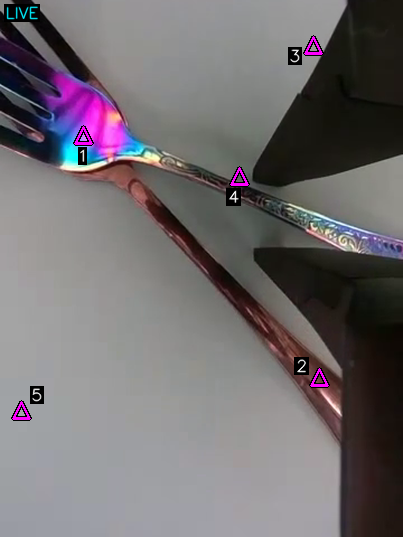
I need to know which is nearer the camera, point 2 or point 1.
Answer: point 1
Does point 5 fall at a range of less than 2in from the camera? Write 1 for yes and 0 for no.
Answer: 0
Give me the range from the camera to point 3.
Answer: 4.2in
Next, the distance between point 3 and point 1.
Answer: 2.9in
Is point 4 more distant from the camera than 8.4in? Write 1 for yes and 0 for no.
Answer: 0
